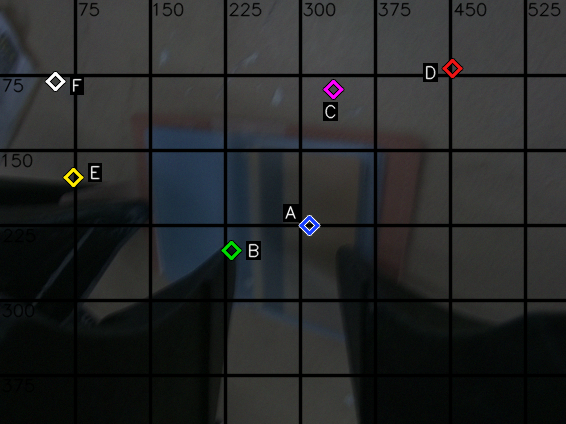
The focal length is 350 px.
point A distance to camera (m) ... 0.166
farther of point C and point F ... point F
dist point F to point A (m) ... 0.199
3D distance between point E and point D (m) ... 0.250
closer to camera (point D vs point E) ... point D
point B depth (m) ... 0.138
